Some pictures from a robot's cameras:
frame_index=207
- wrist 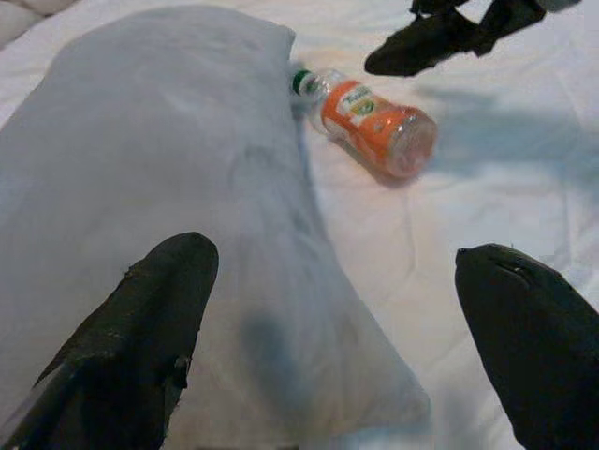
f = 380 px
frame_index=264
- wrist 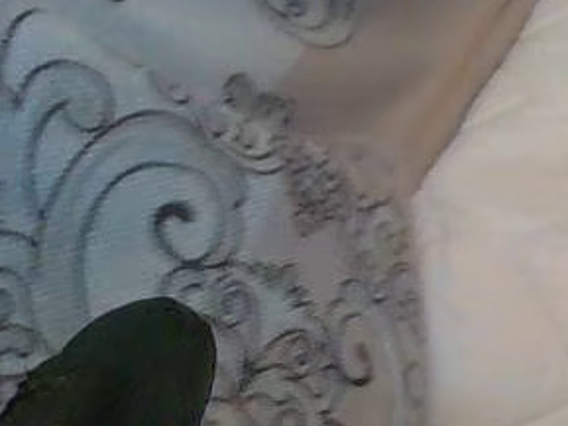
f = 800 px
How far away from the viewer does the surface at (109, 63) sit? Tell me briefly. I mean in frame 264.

Maybe 22.6 cm.

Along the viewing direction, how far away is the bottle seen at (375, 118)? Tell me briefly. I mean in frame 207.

31.1 cm, roughly.

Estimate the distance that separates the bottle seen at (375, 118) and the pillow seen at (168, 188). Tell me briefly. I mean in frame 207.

Estimated: 19.0 cm.

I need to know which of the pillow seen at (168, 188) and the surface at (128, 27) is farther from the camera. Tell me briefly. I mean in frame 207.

It's the surface at (128, 27).

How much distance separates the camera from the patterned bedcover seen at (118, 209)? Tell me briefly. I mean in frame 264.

Somewhere near 21.8 cm.

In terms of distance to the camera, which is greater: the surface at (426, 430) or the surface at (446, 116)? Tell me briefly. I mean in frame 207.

The surface at (446, 116) is deeper.

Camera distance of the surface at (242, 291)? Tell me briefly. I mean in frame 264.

The depth is 23.3 cm.

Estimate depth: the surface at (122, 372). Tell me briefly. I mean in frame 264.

Depth: 8.0 cm.

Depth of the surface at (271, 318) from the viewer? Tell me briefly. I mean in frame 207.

The camera is 16.4 cm from the surface at (271, 318).

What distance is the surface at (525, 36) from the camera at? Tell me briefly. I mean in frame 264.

It's roughly 56.4 cm from the lens.

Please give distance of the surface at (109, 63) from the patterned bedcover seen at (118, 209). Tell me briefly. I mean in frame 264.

Looks like 4.0 cm.

